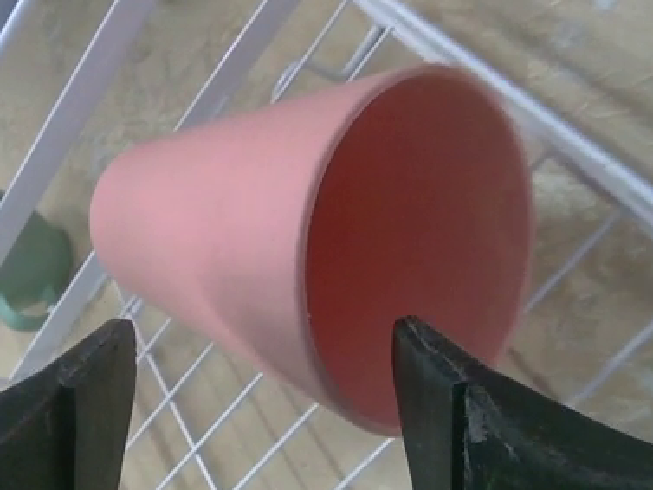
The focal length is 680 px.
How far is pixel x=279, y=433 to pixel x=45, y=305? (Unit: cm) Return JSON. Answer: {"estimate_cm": 20.8}
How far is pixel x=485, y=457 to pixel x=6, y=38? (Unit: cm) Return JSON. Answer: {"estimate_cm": 21.1}
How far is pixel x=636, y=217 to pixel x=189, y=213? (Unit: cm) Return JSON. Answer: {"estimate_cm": 13.3}
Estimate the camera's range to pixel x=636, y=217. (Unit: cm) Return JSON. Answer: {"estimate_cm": 21.0}
